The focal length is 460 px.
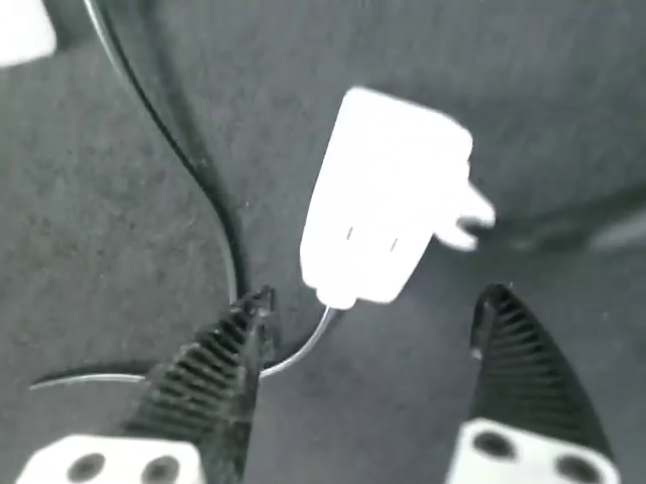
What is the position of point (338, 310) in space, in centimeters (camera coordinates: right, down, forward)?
(0.7, 2.5, 15.0)

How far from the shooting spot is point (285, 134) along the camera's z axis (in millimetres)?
123

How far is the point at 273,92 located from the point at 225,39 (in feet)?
0.054

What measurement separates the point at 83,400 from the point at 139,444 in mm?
123

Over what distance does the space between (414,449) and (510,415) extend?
11.7 centimetres

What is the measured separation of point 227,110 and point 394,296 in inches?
2.96

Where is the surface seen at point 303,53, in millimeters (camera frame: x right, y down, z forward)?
(-3, -45, 113)

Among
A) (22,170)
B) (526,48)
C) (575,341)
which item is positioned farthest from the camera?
(575,341)

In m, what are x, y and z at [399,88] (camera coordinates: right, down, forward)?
(0.021, -0.037, 0.116)

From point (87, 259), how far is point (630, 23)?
0.162m

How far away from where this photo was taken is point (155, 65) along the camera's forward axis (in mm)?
116

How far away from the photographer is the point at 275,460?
189 mm

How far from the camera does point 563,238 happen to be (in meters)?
0.135

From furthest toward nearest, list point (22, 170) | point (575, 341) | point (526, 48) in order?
point (575, 341), point (22, 170), point (526, 48)

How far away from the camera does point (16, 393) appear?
0.177m

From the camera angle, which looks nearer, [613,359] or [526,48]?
[526,48]

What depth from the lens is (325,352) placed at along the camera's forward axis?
160 millimetres

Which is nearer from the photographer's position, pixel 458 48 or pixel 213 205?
pixel 458 48

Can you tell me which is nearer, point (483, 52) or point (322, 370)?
point (483, 52)

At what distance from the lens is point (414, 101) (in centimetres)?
11.7

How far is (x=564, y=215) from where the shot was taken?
13.1cm

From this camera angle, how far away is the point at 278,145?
12.5 cm
